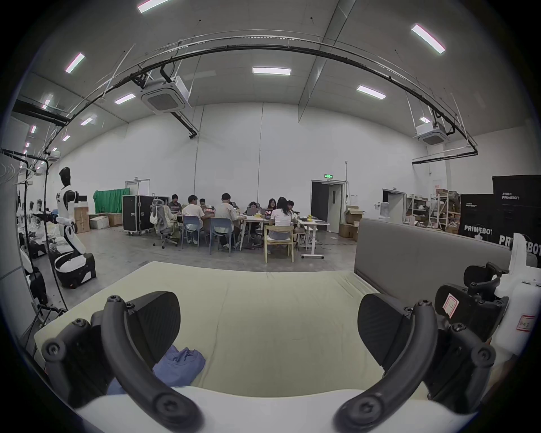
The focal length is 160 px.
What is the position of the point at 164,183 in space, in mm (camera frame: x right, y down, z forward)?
(-4495, -1421, 5720)

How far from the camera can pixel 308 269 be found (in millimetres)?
2664

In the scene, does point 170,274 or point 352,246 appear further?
point 352,246

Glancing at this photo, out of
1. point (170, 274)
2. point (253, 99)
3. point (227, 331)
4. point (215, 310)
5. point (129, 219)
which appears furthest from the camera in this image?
point (253, 99)

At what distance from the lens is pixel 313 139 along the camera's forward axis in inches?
234.90

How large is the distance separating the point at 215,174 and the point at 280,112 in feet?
12.229

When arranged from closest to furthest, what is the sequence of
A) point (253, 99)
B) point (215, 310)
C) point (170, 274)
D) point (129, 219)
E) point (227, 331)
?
point (227, 331) < point (215, 310) < point (170, 274) < point (129, 219) < point (253, 99)

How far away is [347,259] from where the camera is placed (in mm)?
3154

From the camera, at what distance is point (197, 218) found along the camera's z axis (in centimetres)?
330.6

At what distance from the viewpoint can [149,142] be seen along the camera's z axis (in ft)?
18.009

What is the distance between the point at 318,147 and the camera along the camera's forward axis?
600.7 cm

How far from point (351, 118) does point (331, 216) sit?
4782 mm

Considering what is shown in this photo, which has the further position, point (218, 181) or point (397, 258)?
point (218, 181)

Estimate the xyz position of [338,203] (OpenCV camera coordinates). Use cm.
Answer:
(295.4, -61.7, 655.8)

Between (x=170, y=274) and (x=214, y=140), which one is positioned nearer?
(x=170, y=274)

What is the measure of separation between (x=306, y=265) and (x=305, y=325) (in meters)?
2.282

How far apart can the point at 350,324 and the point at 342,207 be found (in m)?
6.363

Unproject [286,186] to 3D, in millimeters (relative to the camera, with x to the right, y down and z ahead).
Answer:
(597, -1185, 6062)

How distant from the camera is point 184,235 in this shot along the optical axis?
404.5cm

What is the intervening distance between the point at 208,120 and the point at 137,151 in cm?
384.4

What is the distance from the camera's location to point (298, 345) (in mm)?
539

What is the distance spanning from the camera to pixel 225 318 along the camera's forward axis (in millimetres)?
702

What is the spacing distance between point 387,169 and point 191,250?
8642mm
